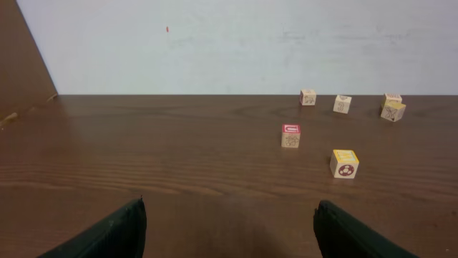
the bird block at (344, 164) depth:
32 cm
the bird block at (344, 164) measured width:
4 cm
